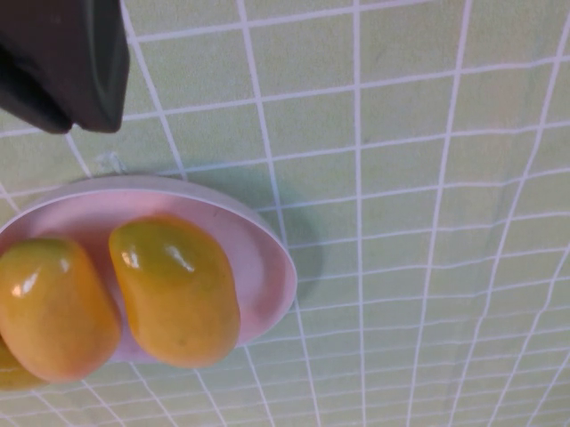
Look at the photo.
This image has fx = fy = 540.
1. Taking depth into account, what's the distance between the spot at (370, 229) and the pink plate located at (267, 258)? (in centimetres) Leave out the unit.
7.0
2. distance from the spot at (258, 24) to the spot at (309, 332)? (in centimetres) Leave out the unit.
27.7
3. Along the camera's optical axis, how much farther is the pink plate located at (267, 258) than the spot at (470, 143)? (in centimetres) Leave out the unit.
5.3
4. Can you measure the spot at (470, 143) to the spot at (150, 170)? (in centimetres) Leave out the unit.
17.7
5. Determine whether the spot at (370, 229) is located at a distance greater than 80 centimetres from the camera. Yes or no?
no
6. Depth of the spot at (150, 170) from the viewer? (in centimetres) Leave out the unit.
29.3
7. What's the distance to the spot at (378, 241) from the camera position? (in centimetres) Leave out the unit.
35.8
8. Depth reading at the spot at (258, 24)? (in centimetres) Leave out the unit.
23.6
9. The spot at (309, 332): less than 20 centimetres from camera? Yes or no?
no
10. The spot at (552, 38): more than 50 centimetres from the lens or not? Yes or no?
no
